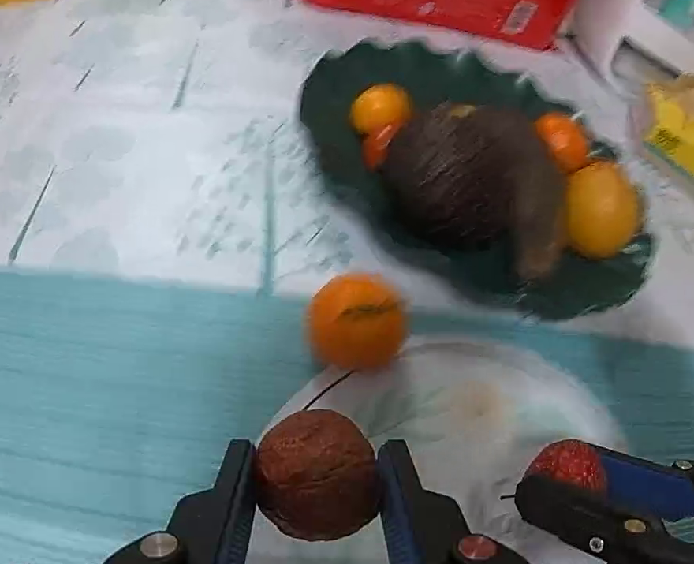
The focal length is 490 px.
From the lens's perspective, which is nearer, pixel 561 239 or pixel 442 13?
pixel 561 239

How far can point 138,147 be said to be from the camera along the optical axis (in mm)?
251

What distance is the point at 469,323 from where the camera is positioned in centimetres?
22.9

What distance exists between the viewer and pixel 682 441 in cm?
22.0

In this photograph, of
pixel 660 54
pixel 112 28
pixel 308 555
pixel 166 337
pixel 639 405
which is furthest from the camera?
pixel 660 54

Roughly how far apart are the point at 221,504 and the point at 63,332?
13.6 cm

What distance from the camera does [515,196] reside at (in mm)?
246

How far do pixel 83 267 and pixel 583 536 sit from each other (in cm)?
22.4

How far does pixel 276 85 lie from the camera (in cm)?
31.1

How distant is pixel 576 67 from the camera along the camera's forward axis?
1.567 ft

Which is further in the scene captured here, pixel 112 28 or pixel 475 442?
pixel 112 28

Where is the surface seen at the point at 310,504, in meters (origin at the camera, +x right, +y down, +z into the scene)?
(-0.008, 0.049, 0.098)

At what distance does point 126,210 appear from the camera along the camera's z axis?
223 millimetres

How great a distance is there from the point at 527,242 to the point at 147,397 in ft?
0.610

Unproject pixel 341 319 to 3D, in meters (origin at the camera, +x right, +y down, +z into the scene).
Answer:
(-0.002, 0.014, 0.178)

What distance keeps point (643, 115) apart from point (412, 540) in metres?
0.470

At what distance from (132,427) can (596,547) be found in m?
0.166

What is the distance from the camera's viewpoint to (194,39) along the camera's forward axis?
33.4cm

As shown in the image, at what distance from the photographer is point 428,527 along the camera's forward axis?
0.081 meters

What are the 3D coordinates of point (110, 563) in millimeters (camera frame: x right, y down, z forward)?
(-39, 46, 64)

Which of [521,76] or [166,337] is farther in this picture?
[521,76]

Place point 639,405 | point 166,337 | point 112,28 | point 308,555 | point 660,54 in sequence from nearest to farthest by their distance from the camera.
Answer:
point 308,555 → point 166,337 → point 639,405 → point 112,28 → point 660,54

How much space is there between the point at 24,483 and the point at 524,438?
210mm
